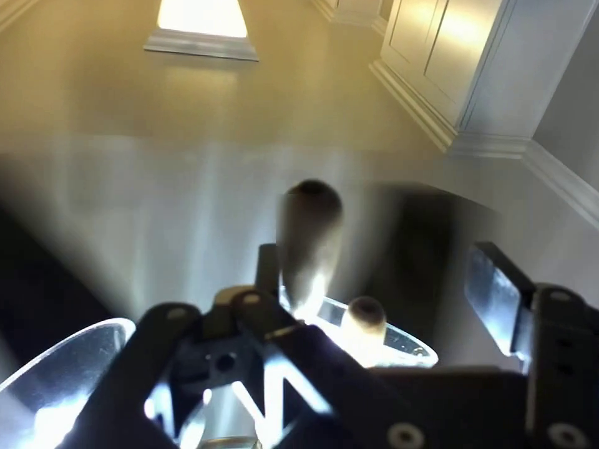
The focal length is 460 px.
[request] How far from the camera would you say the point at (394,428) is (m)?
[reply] 0.071 meters
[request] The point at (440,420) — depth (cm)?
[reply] 8.3 centimeters
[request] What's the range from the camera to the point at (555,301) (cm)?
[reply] 12.3 centimeters
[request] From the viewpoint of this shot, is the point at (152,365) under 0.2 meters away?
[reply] yes
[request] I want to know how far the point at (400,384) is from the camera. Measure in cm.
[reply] 9.4 centimeters
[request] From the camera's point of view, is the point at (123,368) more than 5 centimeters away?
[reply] yes
